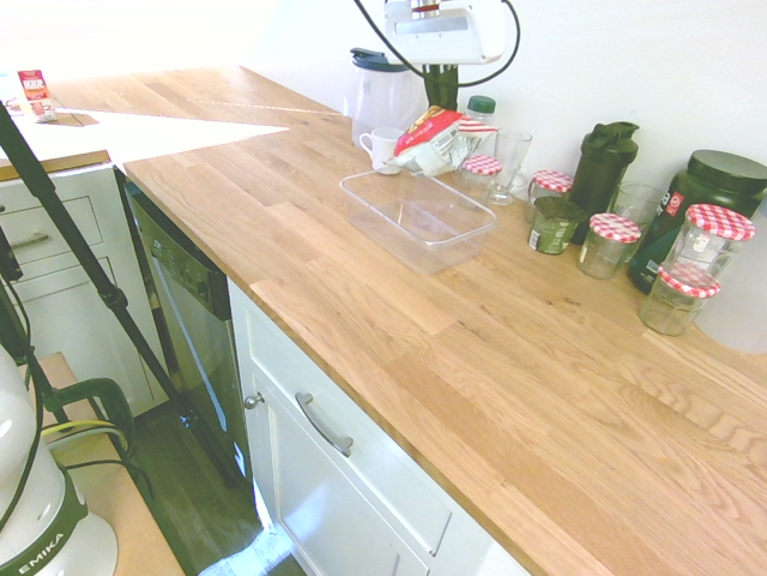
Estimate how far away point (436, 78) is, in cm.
66.1
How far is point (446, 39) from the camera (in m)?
0.609
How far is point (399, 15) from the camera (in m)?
0.656
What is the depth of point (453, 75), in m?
0.651
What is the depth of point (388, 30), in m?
0.685
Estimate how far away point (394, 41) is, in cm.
68.6
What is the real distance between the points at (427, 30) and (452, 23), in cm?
4.9
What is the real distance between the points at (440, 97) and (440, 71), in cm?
3.5
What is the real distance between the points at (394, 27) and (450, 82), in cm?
11.8
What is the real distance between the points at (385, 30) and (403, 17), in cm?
4.7
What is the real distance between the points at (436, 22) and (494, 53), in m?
0.093
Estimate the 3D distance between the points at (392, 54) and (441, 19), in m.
0.117
